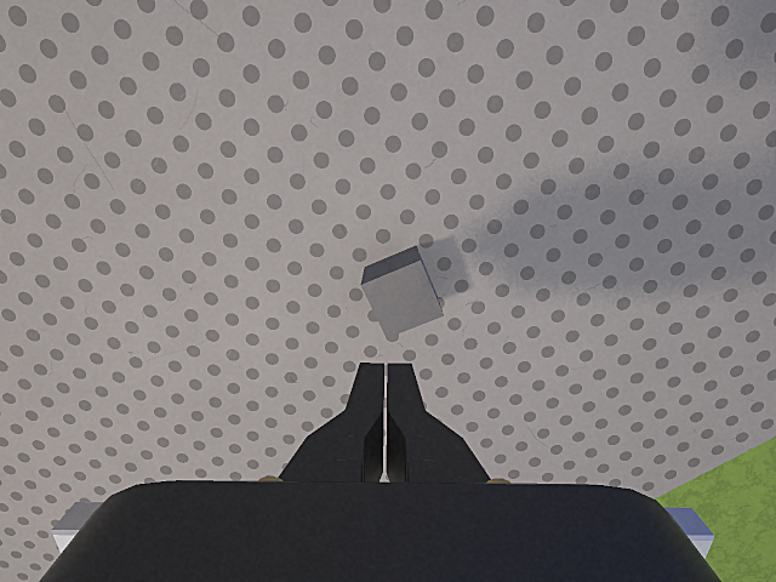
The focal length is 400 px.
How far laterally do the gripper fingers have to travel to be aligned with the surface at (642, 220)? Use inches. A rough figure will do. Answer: right: 5 inches
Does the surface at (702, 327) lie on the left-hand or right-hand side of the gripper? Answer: right
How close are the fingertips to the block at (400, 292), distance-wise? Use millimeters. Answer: 65 millimeters
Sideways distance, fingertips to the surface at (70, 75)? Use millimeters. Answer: left: 132 millimeters
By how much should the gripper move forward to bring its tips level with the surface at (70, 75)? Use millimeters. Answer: 94 millimeters
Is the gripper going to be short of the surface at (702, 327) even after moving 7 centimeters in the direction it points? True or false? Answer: true
